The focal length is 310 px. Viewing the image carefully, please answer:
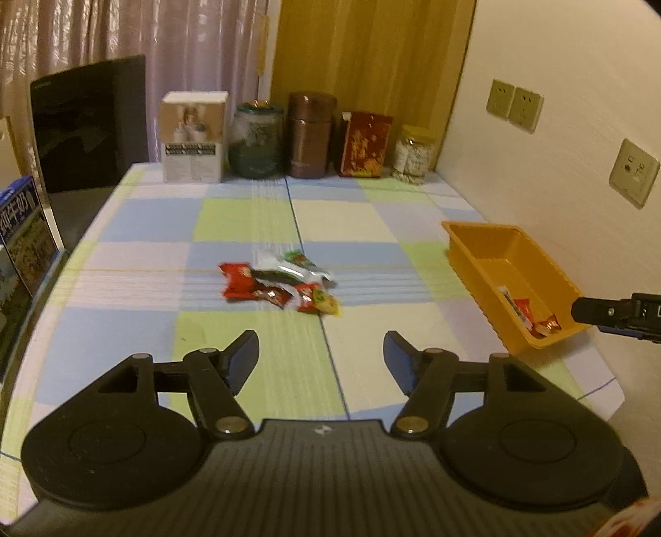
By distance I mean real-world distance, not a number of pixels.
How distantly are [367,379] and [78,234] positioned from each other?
1.01 m

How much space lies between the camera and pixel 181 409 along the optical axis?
0.25 metres

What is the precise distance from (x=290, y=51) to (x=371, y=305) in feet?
1.93

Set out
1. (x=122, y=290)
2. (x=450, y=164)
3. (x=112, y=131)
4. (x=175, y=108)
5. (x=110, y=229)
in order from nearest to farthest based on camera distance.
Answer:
(x=122, y=290) < (x=110, y=229) < (x=175, y=108) < (x=112, y=131) < (x=450, y=164)

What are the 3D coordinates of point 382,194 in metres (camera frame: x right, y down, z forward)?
(0.139, -0.153, 0.691)

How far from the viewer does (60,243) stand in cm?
77.1

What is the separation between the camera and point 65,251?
0.79 m

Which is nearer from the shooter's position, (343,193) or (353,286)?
(353,286)

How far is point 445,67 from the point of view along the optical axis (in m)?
0.67

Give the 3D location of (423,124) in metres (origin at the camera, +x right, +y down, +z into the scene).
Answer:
(0.287, -0.383, 0.778)

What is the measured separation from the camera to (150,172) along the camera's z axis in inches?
24.94

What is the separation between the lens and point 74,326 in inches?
11.47

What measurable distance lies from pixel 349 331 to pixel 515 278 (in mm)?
366

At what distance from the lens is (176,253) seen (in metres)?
0.43

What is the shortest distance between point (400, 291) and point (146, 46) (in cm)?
157.5

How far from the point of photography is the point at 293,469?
0.05 metres

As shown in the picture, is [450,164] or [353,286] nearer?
[353,286]

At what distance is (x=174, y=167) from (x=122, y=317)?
0.38 m

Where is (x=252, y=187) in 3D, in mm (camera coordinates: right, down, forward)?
(-148, -158, 639)

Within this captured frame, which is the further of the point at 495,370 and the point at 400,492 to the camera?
the point at 495,370

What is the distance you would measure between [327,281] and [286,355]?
139mm

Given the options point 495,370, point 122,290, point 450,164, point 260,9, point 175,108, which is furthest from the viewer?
point 260,9

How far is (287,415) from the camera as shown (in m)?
0.27
